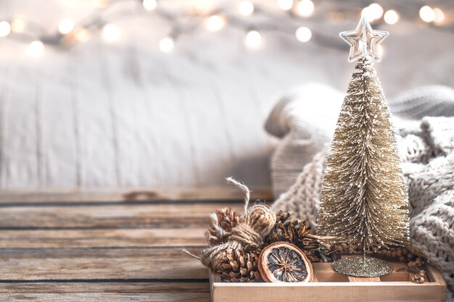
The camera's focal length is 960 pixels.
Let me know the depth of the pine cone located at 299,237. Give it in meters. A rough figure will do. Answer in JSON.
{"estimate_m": 1.06}
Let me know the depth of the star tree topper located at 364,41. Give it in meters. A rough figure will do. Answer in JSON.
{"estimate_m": 1.02}
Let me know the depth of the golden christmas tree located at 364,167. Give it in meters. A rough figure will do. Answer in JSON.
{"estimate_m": 1.02}
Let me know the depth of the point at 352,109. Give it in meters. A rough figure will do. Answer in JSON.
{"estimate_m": 1.02}
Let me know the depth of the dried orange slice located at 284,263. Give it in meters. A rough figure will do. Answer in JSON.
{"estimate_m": 1.01}
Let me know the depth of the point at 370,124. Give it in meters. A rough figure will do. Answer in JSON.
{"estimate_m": 1.01}
